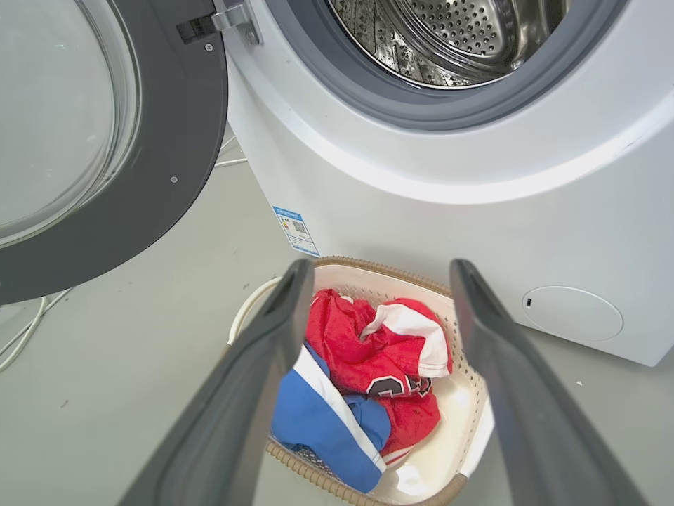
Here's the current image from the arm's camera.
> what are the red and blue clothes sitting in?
a beige basket
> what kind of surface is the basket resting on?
plain grey floor
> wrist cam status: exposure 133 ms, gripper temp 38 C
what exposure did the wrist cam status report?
133 ms
> Between the door at x=168, y=154 and the steel drum at x=462, y=34, which is at greater depth?
The steel drum
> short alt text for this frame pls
Gripper over laundry basket by open washer
> How much distance lies between the steel drum at x=462, y=34 and the point at x=258, y=143, point to point (cm)?
42.9 cm
> What's the range from the camera to the point at x=258, y=143 (cm)?
52.0 cm
> What margin of depth does the point at x=23, y=260 have over the point at x=621, y=100 (cm)?
14.2 cm
